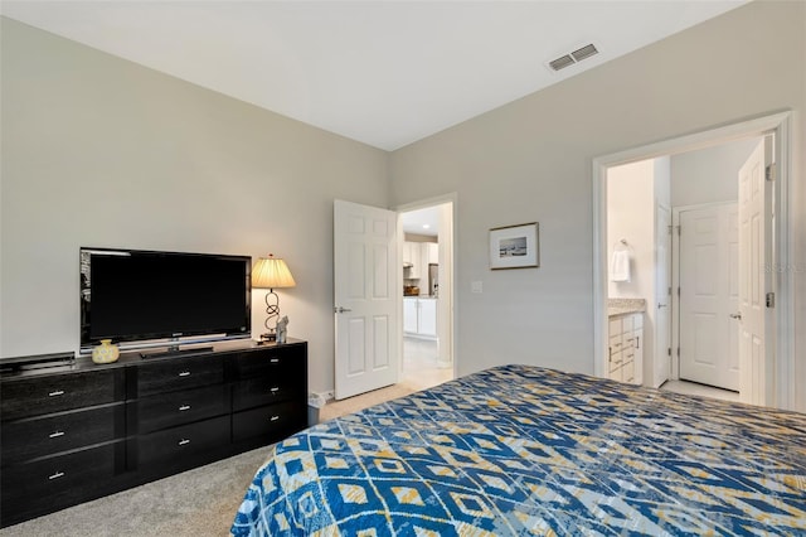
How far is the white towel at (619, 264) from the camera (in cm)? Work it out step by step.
Edges: (620, 250), (619, 282)
Physical size: about 36.1 cm
Size in pixels = sqrt((620 - 619)^2 + (282 - 250)^2) = 32 px
Focal length: about 350 px
Depth = focal length * physical size / size in pixels = 350 * 36.1 / 32 = 394.8 cm
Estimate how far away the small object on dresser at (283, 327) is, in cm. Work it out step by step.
Edges: (284, 315), (280, 343)
Physical size: about 22.7 cm
Size in pixels = sqrt((284 - 280)^2 + (343 - 315)^2) = 28 px
Depth = focal length * physical size / size in pixels = 350 * 22.7 / 28 = 283.8 cm
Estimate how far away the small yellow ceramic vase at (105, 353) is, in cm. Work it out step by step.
Edges: (91, 352), (120, 352)
Physical size: about 16.7 cm
Size in pixels = 120 - 91 = 29 px
Depth = focal length * physical size / size in pixels = 350 * 16.7 / 29 = 201.6 cm
